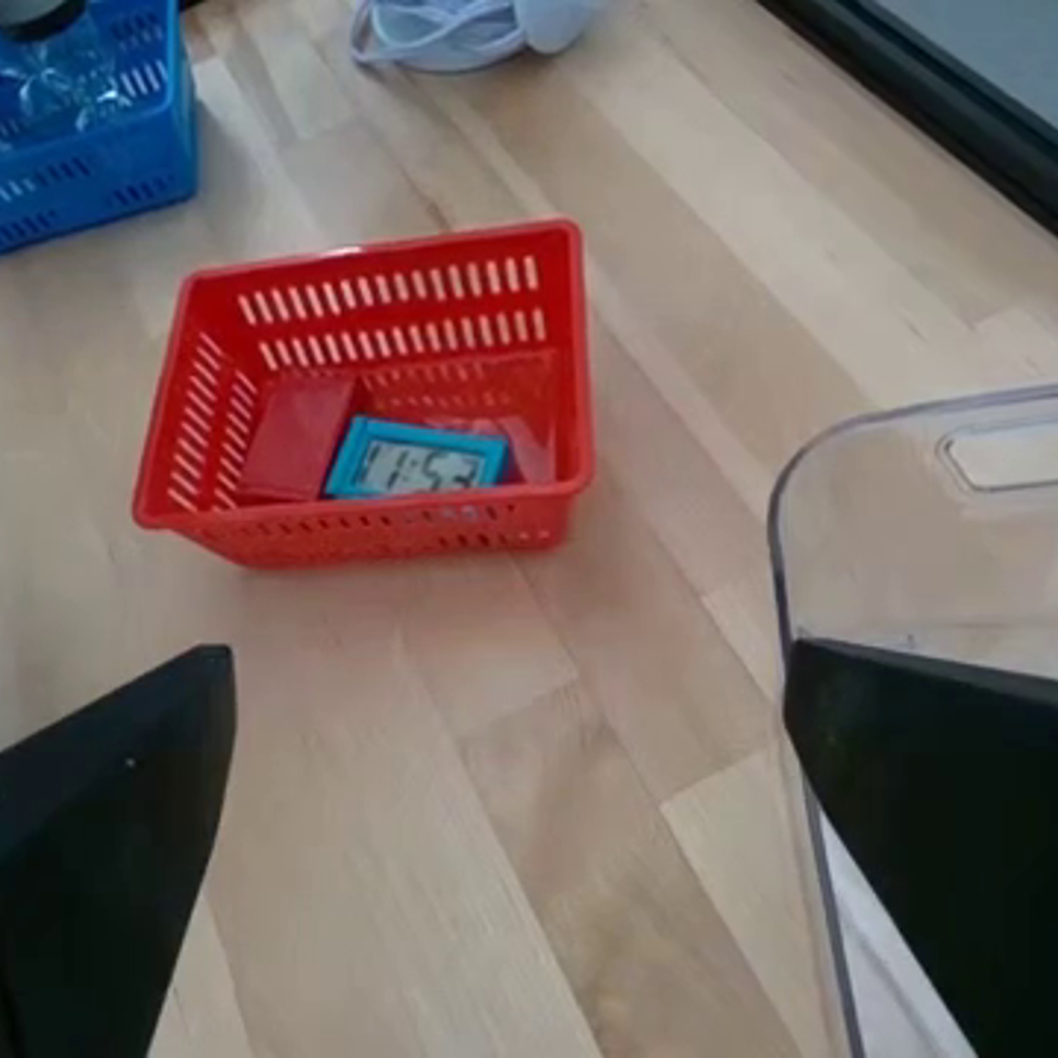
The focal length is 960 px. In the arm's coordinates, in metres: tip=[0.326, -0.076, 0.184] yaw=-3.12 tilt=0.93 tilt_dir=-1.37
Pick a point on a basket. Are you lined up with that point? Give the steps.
Basket: pixel (377, 398)
Where the gripper would land, going straight down: (632, 941)
Error right in the image ≈ -0.080 m
Error up in the image ≈ 0.206 m
Image right, in the arm's axes = (cos(yaw), sin(yaw)) = (cos(-3.12), sin(-3.12)) = (-1.000, -0.022)
Image up, in the arm's axes = (-sin(yaw), cos(yaw)) = (0.022, -1.000)
Move = error right × image right + error up × image up = -0.080 × (-1.000, -0.022) + 0.206 × (0.022, -1.000) = (0.085, -0.204) m
Goal = tip + move = (0.326, -0.076) + (0.085, -0.204) = (0.411, -0.280) m
Length of the move = √(0.085² + (-0.204)²) = 0.221 m
Lined up (within 0.02 m)? 0.221 ≥ 0.02, so no
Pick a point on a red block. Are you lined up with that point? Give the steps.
Red block: pixel (283, 442)
Where the gripper would land, going straight down: (632, 941)
Error right in the image ≈ -0.114 m
Error up in the image ≈ 0.182 m
Image right, in the arm's axes = (cos(yaw), sin(yaw)) = (cos(-3.12), sin(-3.12)) = (-1.000, -0.022)
Image up, in the arm's axes = (-sin(yaw), cos(yaw)) = (0.022, -1.000)
Move = error right × image right + error up × image up = -0.114 × (-1.000, -0.022) + 0.182 × (0.022, -1.000) = (0.118, -0.179) m
Goal = tip + move = (0.326, -0.076) + (0.118, -0.179) = (0.444, -0.255) m
Length of the move = √(0.118² + (-0.179)²) = 0.214 m
Lined up (within 0.02 m)? 0.214 ≥ 0.02, so no
